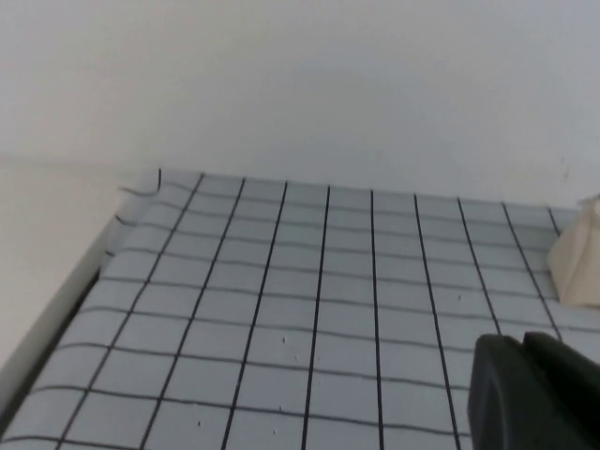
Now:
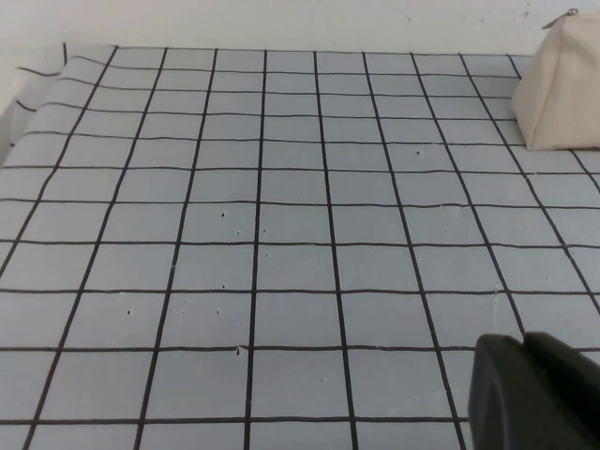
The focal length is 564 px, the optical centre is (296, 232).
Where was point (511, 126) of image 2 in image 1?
[546, 278]
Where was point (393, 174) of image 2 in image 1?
[435, 315]
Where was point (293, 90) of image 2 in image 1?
[351, 226]
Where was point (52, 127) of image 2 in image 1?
[145, 245]
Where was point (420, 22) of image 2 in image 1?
[468, 174]
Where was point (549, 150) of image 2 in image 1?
[581, 306]
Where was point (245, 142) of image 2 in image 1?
[306, 271]
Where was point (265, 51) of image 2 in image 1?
[329, 187]
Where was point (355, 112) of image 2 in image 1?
[405, 250]
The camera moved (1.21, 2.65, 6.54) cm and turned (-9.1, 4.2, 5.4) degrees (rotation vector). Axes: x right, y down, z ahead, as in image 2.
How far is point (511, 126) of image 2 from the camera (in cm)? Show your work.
Same point in image 1: (546, 278)
Lens distortion: small
With the camera's turn undone = (546, 278) rotated by (9.1, -4.2, -5.4) degrees = (498, 167)
Shift in y = 167 - 126 = 41 px
Pixels from centre = 167 - 232 = -65 px
Depth = (focal length × move down - pixels from centre × move ahead) / shift = (564 × 2.65 - (-65) × 6.54) / 41 = (1494.6 - (-425.1)) / 41 = 1919.7 / 41 = 46.8 cm
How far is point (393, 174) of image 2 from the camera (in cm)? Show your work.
Same point in image 1: (435, 315)
Lens distortion: small
With the camera's turn undone = (435, 315) rotated by (9.1, -4.2, -5.4) degrees = (394, 213)
Shift in y = 213 - 174 = 39 px
Pixels from centre = 213 - 232 = -19 px
Depth = (focal length × move down - pixels from centre × move ahead) / shift = (564 × 2.65 - (-19) × 6.54) / 39 = (1494.6 - (-124.26)) / 39 = 1618.86 / 39 = 41.5 cm
